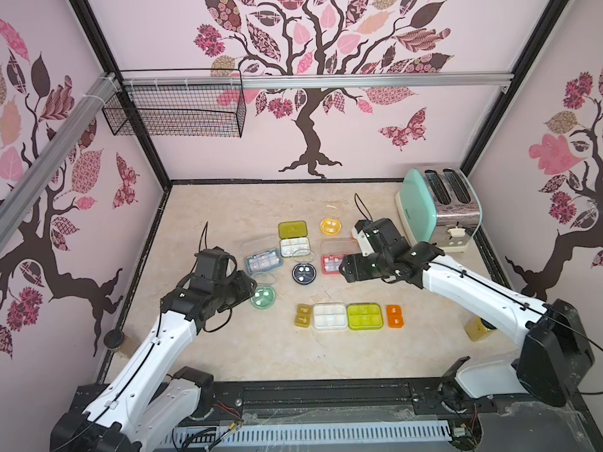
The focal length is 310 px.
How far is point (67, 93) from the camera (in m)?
0.75
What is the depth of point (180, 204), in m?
1.16
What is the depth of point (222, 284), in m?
0.68
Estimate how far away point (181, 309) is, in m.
0.54
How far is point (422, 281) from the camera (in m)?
0.58
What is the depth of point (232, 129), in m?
0.88
